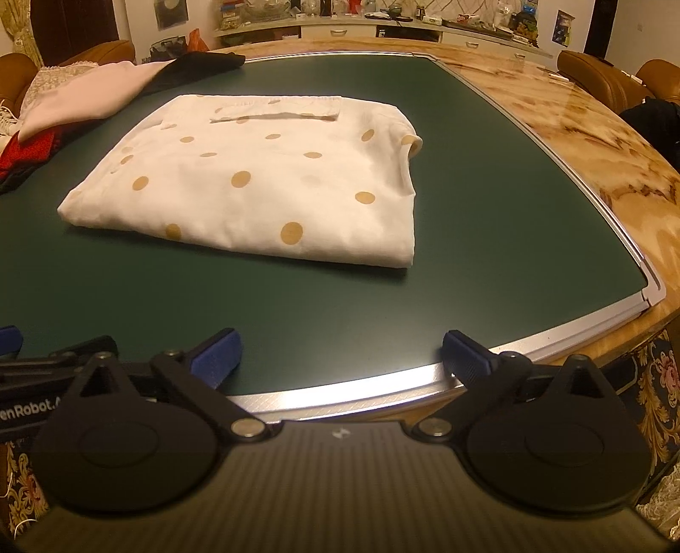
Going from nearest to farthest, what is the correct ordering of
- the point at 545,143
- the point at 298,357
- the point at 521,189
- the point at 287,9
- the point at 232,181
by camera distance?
the point at 298,357
the point at 232,181
the point at 521,189
the point at 545,143
the point at 287,9

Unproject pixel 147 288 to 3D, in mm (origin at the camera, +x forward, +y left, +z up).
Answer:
(169, 122, -11)

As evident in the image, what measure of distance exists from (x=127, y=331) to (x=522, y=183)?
323mm

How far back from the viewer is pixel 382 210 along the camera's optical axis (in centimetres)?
18.6

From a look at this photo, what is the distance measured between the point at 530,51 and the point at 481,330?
265.8cm

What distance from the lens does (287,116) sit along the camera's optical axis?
0.266 metres

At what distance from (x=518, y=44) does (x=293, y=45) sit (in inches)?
82.32

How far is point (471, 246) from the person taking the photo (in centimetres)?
19.7

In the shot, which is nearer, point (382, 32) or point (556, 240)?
point (556, 240)

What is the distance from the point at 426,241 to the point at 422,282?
33 mm

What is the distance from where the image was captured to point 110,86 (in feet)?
1.148

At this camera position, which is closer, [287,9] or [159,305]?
[159,305]

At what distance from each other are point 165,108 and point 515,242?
1.214ft

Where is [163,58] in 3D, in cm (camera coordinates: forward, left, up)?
(151.3, 120.9, 141.5)

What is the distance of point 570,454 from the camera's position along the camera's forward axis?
0.042 meters

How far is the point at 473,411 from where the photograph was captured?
0.063 m

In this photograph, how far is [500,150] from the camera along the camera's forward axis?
0.280 m

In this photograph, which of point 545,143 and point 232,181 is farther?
point 545,143

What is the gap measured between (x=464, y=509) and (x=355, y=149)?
0.237 m

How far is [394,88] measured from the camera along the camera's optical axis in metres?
0.366

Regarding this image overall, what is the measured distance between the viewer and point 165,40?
1467 mm

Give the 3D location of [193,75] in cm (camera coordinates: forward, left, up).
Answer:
(39.9, 24.4, 31.5)

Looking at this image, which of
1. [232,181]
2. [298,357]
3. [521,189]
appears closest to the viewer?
[298,357]
